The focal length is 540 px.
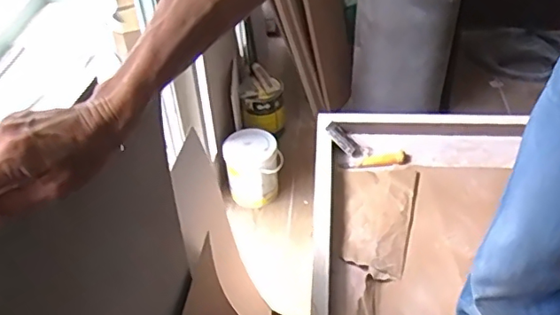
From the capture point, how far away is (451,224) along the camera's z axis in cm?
127.6

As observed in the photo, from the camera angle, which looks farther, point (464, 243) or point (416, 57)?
point (416, 57)

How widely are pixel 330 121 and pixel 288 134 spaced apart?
0.561 metres

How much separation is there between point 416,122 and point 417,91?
0.518 meters

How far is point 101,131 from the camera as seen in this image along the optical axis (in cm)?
42.2

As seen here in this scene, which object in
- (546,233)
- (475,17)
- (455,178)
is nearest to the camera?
(546,233)

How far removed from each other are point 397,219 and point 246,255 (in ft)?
1.839

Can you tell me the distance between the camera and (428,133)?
146.6cm

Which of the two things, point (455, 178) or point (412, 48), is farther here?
point (412, 48)

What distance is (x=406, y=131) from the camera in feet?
4.845

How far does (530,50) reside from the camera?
2.301 m

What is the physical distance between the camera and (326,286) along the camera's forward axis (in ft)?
3.700

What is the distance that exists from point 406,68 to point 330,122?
478 millimetres

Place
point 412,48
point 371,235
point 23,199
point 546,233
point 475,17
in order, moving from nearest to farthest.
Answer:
1. point 23,199
2. point 546,233
3. point 371,235
4. point 412,48
5. point 475,17

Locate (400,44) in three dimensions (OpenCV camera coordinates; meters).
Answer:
(0.385, -0.360, 1.748)

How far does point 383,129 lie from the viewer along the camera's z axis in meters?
1.481

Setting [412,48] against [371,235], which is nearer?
[371,235]

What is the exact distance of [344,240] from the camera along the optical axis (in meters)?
1.214

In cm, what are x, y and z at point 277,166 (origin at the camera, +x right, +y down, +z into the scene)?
(-0.9, 2.8, 171.0)

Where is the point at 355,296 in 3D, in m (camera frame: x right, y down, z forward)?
(0.156, 0.288, 1.115)

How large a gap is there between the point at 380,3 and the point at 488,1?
0.642m

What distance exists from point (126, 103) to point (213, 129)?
4.439 ft

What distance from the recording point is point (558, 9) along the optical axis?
2.306 metres
